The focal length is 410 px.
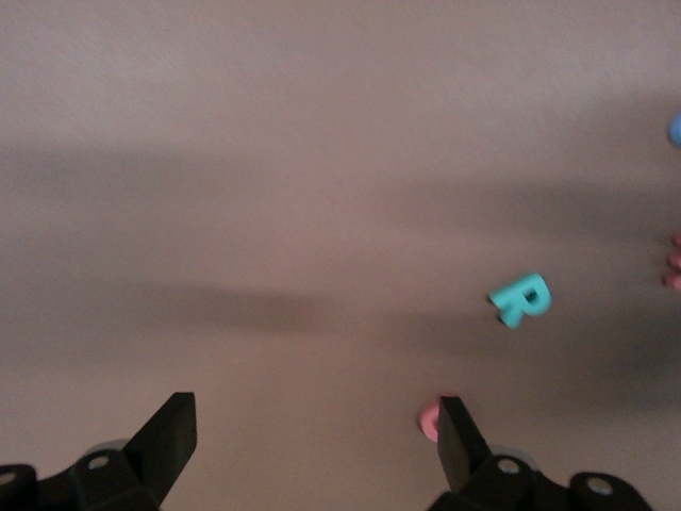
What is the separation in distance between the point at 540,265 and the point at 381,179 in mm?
120

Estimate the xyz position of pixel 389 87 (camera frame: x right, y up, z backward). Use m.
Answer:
(0.027, 0.100, -0.239)

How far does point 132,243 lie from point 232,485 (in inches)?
7.97

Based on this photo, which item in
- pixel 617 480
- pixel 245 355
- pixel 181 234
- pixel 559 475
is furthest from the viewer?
pixel 559 475

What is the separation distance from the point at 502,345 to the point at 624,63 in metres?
0.188

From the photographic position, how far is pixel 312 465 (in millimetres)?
317

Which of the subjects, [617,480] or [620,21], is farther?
[620,21]

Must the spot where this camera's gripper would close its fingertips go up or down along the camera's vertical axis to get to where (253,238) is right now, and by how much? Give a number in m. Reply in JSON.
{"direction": "up", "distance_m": 0.076}

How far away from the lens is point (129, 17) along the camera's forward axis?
227 millimetres

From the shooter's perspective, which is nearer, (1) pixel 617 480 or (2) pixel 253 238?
(1) pixel 617 480

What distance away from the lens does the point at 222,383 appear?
295 millimetres

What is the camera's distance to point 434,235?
0.265 m

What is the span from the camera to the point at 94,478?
0.102 m

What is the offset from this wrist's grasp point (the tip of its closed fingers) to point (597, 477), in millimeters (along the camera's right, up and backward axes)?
(70, 11, 68)

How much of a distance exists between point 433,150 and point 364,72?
0.061 metres

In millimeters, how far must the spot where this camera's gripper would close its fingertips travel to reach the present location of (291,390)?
139

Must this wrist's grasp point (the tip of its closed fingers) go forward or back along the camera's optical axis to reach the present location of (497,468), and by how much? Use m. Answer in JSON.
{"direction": "back", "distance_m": 0.061}

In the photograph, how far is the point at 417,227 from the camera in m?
0.263

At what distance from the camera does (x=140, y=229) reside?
0.860 feet

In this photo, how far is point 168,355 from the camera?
11.34 inches

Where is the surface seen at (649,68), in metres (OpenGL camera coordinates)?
(0.177, 0.111, -0.237)

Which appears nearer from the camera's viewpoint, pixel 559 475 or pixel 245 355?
pixel 245 355

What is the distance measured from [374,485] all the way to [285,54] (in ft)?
1.026

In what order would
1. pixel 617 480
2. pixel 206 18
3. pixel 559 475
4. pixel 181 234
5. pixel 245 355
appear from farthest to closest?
pixel 559 475, pixel 245 355, pixel 181 234, pixel 206 18, pixel 617 480

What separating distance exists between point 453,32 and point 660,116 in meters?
0.135

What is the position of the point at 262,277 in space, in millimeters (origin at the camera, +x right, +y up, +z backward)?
(-54, -11, -272)

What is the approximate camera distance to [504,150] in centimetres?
25.0
